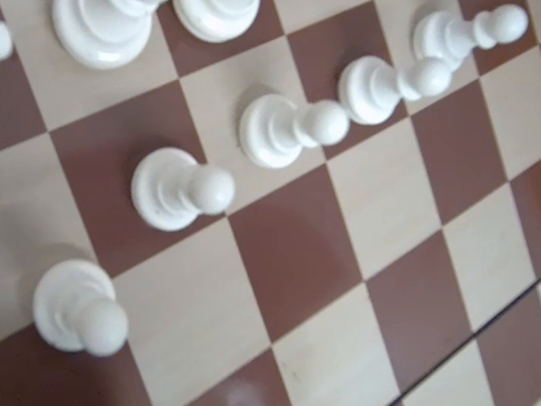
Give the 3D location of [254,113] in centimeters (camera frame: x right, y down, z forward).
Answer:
(-0.5, -1.9, 12.0)

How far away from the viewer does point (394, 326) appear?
0.15m

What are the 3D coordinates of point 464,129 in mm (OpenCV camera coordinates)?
(55, -21, 172)

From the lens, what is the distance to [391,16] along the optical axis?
0.15m

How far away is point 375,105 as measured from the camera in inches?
5.48

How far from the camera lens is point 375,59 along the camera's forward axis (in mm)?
141

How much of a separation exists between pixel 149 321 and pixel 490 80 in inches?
5.10

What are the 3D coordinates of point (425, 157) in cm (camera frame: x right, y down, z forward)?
(4.2, -1.3, 16.2)

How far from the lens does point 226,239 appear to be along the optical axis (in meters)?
0.12

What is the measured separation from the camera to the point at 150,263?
111 millimetres

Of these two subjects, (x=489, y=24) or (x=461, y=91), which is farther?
(x=461, y=91)

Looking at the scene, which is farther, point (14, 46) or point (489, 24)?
point (489, 24)

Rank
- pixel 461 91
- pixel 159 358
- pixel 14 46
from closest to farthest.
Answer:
pixel 14 46 → pixel 159 358 → pixel 461 91

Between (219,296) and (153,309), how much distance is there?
17 mm

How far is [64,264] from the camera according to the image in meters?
0.10

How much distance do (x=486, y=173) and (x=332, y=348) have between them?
75 millimetres

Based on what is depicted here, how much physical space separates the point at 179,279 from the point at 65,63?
50 mm

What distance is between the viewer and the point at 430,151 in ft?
0.53

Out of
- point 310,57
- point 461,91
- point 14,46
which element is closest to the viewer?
point 14,46

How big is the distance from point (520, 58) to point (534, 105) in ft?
0.05

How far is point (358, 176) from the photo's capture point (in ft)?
0.48

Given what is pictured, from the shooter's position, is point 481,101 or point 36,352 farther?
point 481,101

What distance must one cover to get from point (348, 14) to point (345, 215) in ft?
0.16
